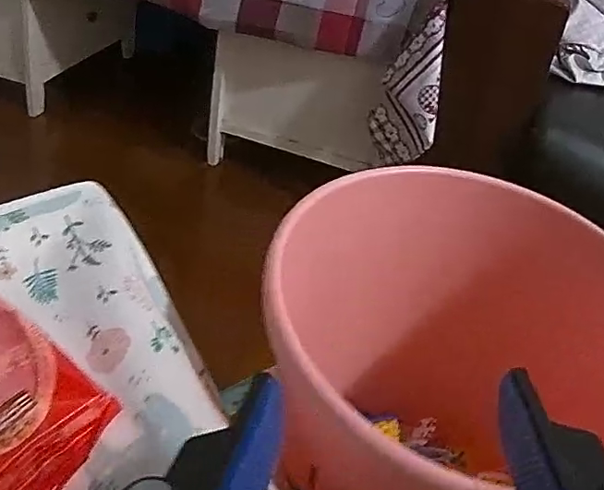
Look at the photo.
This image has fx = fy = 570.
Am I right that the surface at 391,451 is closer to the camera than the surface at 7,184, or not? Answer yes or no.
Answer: yes
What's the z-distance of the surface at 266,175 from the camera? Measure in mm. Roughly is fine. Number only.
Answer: 1235
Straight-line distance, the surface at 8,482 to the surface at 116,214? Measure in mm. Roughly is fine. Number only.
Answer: 166
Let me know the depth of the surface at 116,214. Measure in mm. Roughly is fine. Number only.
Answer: 306
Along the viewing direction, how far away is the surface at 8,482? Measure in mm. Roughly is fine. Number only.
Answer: 175
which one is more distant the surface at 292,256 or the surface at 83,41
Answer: surface at 83,41
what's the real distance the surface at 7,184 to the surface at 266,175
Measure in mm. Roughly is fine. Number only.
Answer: 575
